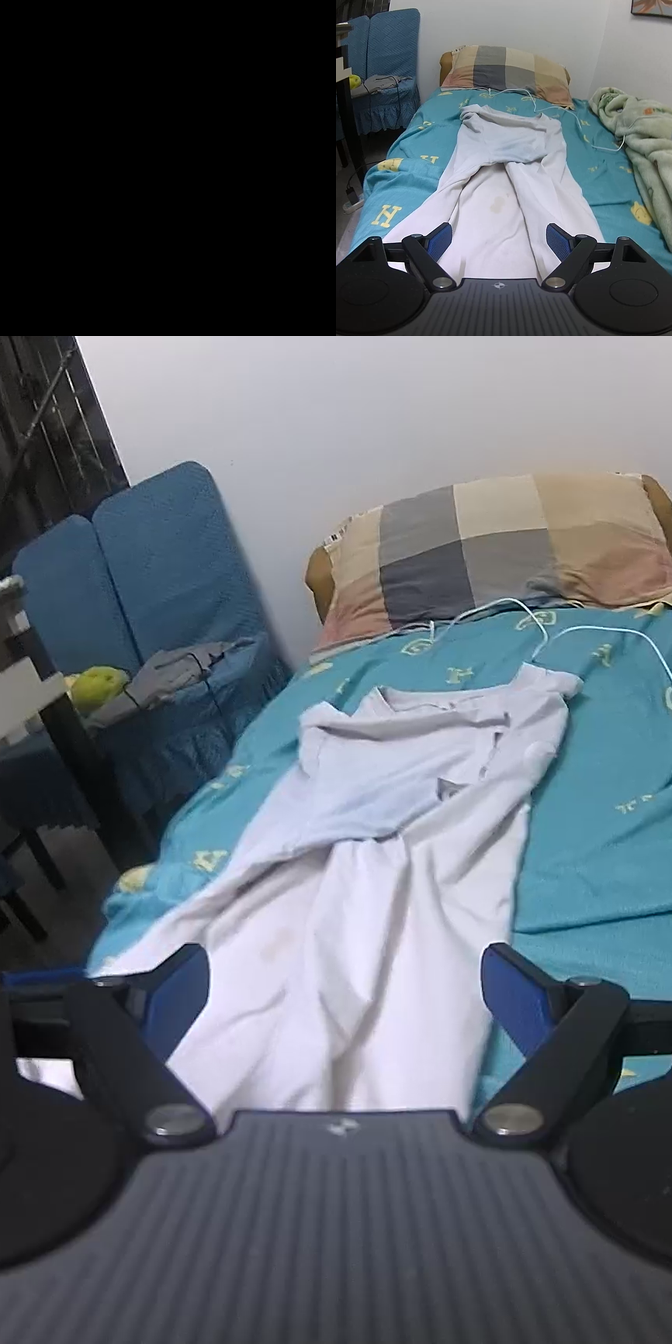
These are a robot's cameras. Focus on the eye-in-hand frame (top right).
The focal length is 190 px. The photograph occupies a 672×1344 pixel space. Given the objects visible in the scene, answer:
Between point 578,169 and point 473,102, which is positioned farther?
point 473,102

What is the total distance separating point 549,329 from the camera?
0.124 ft

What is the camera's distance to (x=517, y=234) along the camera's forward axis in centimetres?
26.1

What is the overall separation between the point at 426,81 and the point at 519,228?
128.0 cm

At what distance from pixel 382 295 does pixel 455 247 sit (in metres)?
0.198

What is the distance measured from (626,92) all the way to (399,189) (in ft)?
4.230

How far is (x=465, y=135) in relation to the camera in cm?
44.7

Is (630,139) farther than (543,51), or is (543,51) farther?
(543,51)

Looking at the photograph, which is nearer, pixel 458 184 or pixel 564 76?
pixel 458 184

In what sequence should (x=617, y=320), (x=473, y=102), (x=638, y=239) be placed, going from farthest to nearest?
(x=473, y=102) > (x=638, y=239) > (x=617, y=320)

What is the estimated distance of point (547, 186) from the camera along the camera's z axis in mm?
324

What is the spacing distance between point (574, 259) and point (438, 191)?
0.769 ft

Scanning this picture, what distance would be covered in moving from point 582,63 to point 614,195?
1243 millimetres

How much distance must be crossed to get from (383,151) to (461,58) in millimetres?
735

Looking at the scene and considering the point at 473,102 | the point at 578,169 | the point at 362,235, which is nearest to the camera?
the point at 362,235

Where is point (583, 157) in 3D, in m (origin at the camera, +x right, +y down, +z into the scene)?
(0.228, -0.034, 0.522)

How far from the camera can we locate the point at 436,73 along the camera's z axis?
115.4 centimetres

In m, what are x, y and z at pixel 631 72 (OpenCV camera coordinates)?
(0.799, -0.618, 0.911)

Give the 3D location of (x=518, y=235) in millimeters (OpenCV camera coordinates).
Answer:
(20, 95, 259)

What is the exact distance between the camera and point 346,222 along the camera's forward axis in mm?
618

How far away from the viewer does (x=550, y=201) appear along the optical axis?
0.298m

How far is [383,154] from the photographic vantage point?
1.022 m

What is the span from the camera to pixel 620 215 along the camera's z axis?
342 mm
